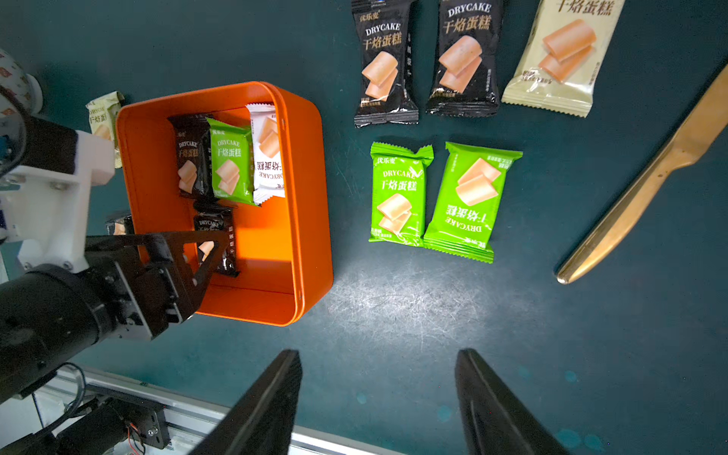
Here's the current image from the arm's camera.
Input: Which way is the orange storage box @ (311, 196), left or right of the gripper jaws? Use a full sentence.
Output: The lateral correction needed for the orange storage box @ (311, 196) is to the left.
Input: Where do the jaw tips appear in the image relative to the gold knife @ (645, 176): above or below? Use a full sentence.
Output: In the image, the jaw tips are below the gold knife @ (645, 176).
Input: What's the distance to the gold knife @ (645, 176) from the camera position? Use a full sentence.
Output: In camera coordinates, the gold knife @ (645, 176) has a depth of 17cm.
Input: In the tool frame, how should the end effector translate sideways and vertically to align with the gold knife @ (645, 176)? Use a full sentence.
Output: The sideways and vertical offset from the gripper's axis to the gold knife @ (645, 176) is 18cm to the right and 4cm up.
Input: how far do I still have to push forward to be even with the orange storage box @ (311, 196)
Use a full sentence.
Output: The axial distance from the jaws to the orange storage box @ (311, 196) is 15cm.
